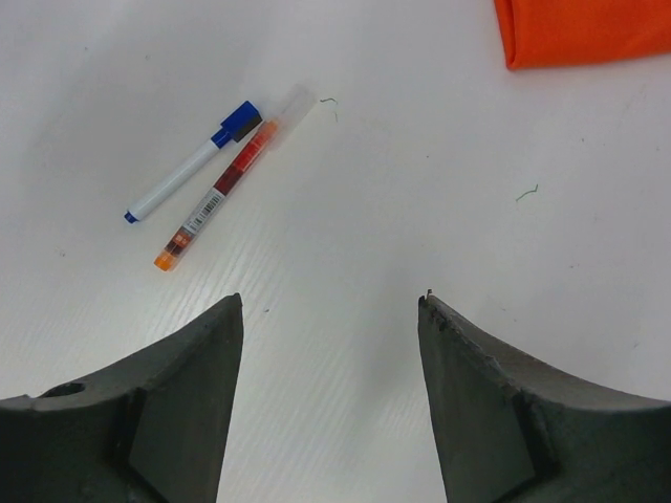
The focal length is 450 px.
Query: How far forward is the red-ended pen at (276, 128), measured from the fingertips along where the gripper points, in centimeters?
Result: 16
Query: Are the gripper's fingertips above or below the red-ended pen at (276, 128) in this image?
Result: below
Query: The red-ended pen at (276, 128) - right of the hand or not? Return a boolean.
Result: false
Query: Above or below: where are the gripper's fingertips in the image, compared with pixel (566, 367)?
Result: above
